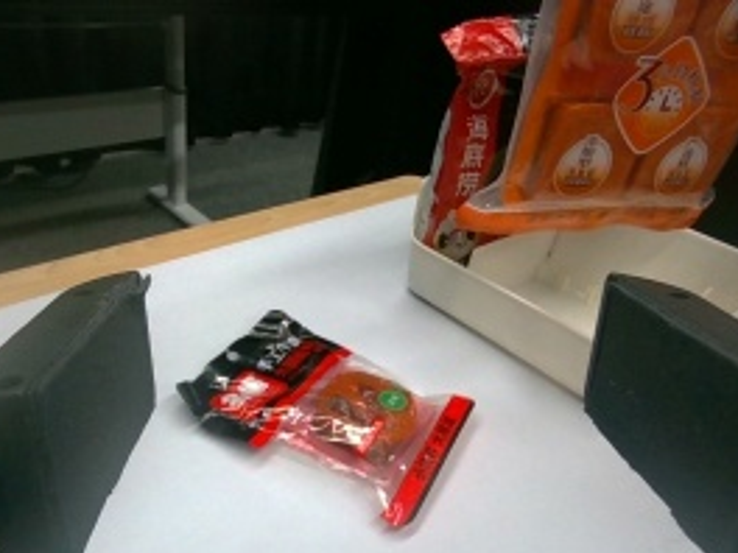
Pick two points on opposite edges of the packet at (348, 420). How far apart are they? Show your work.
Real size ≈ 15.3 cm
Edges: (222, 354), (440, 468)
Size in the image = √((440 - 222)² + (468 - 354)²) = 246 px
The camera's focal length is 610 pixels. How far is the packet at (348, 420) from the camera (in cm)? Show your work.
Depth = focal length · real size / size in the image = 610 · 15.3 / 246 = 37.9 cm
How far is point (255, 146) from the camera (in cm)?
259.6
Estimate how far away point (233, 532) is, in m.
0.295
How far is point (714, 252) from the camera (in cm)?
44.1
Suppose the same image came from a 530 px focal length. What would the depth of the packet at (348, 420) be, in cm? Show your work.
Depth = focal length · real size / size in the image = 530 · 15.3 / 246 = 33.0 cm
